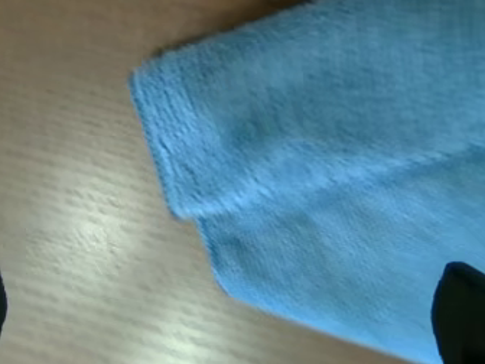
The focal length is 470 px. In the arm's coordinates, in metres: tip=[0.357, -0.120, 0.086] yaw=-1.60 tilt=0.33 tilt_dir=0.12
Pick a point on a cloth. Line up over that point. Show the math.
Cloth: pixel (417, 126)
Going straight down, the gripper lands at: (224, 177)
Offset right in the image ≈ 0.072 m
Offset up in the image ≈ 0.020 m
Image right, in the arm's axes = (cos(yaw), sin(yaw)) = (cos(-1.60), sin(-1.60)) = (-0.029, -1.000)
Image up, in the arm's axes = (-sin(yaw), cos(yaw)) = (1.000, -0.029)
Move = offset right * image right + offset up * image up = 0.072 * (-0.029, -1.000) + 0.020 * (1.000, -0.029) = (0.018, -0.073) m
New position = tip + move = (0.357, -0.120) + (0.018, -0.073) = (0.375, -0.193) m
Distance to move = sqrt(0.018^2 + (-0.073)^2) = 0.075 m
Lined up before moving (within 0.02 m)? 0.075 >= 0.02, so no
